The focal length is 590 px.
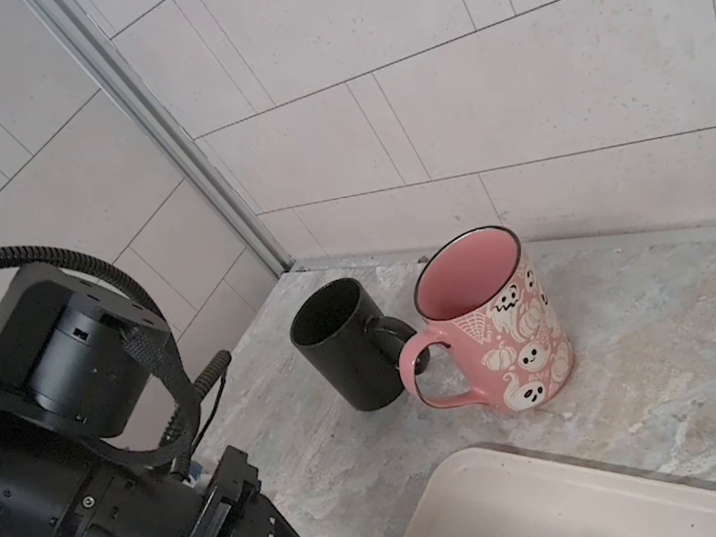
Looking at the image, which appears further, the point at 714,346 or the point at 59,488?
the point at 714,346

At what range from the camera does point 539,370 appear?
0.439 m

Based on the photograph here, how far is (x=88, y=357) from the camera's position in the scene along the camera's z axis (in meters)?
0.257

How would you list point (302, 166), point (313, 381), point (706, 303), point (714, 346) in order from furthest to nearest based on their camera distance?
point (302, 166) → point (313, 381) → point (706, 303) → point (714, 346)

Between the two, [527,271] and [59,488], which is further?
[527,271]

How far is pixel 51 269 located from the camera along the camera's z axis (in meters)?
0.263

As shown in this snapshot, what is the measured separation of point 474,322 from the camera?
409mm

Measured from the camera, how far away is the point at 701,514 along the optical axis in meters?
0.330

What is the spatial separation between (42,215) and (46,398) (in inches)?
22.38

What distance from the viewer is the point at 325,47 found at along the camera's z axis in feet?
1.982

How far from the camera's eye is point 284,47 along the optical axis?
64.0 cm

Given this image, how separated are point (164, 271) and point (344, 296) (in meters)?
0.364

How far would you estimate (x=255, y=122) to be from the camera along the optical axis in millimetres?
752

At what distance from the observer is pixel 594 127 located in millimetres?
499

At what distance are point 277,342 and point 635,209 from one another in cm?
45.7

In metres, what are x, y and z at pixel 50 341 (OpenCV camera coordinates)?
(-0.124, 0.030, 0.257)

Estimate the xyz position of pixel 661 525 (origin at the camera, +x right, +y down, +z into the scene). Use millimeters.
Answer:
(195, 153, 340)

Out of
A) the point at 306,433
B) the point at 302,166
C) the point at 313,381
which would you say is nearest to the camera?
the point at 306,433

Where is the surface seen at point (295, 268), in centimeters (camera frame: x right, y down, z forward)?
(-9.0, 0.7, 91.5)

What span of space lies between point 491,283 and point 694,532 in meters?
0.222

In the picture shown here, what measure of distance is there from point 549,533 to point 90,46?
0.735 m

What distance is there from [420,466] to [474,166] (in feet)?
0.919

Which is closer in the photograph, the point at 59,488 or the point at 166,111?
the point at 59,488
